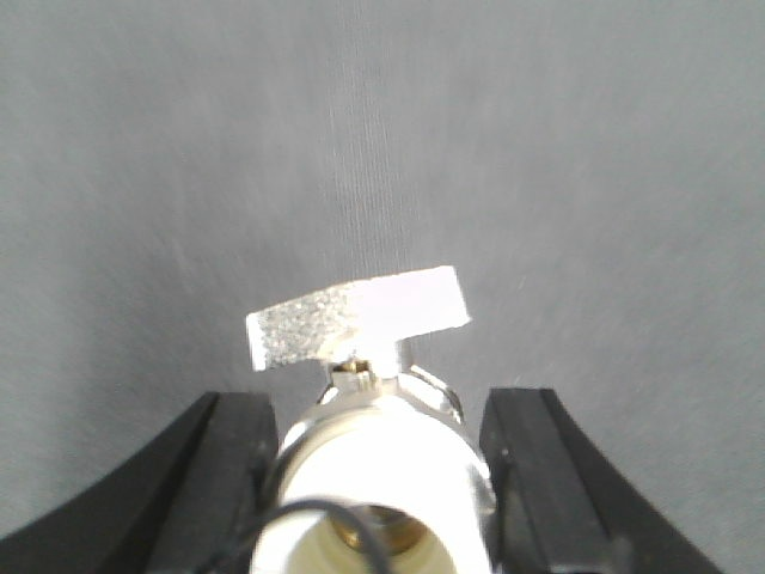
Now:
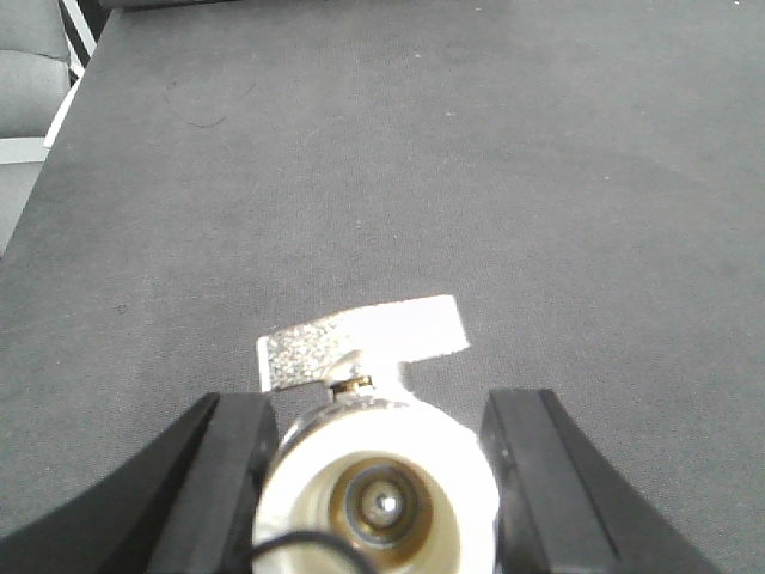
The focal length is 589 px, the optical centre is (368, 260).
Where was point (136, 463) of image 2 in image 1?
on the gripper
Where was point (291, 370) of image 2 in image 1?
moved
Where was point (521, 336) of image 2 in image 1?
[528, 130]
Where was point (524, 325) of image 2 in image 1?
[532, 115]
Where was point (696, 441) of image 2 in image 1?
[738, 264]
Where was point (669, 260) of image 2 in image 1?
[730, 20]
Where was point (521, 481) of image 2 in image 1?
on the gripper
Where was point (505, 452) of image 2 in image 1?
on the gripper
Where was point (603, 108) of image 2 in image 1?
out of view
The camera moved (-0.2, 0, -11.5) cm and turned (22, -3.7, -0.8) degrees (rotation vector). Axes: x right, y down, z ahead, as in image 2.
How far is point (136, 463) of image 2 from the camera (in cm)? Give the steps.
Same point in image 1: it moves with the camera, so can't triangulate
Estimated depth ≈ 8.9 cm
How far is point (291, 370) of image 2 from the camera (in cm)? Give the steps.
Same point in image 1: it moved, so can't triangulate
Estimated depth ≈ 12.6 cm
